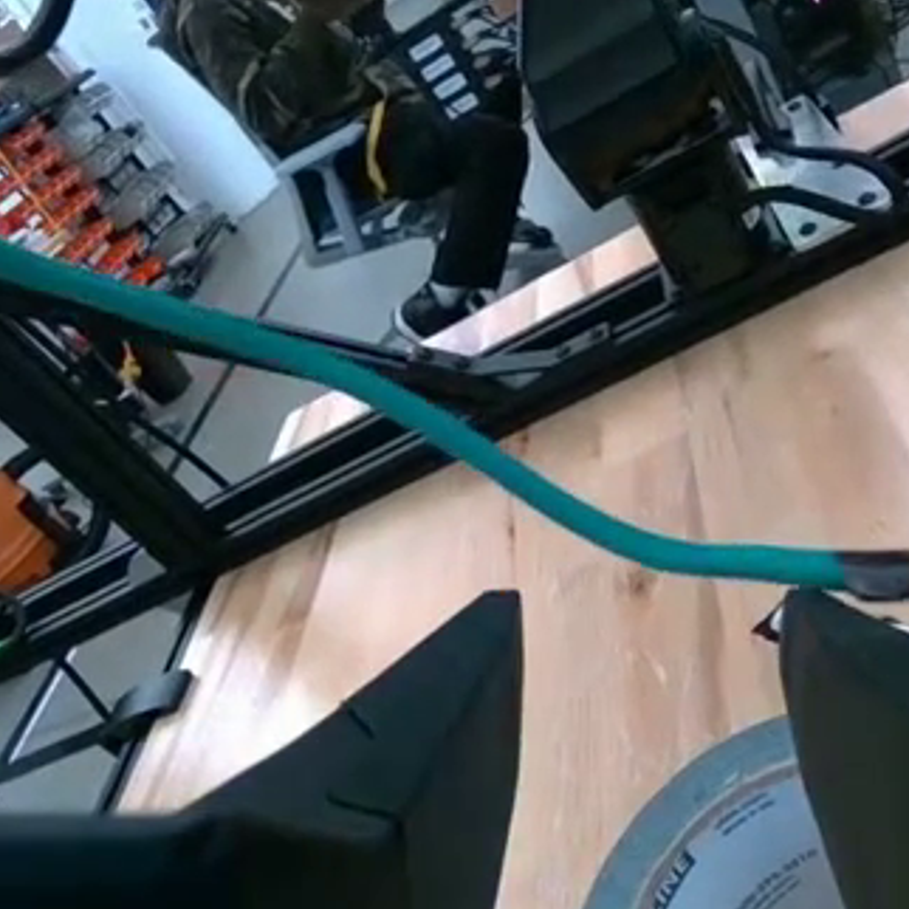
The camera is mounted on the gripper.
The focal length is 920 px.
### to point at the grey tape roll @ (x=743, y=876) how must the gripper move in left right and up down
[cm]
2.6 centimeters to the right; 9.1 centimeters down

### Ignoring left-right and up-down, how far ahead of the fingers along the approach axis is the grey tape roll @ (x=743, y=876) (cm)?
about 5.5 centimeters

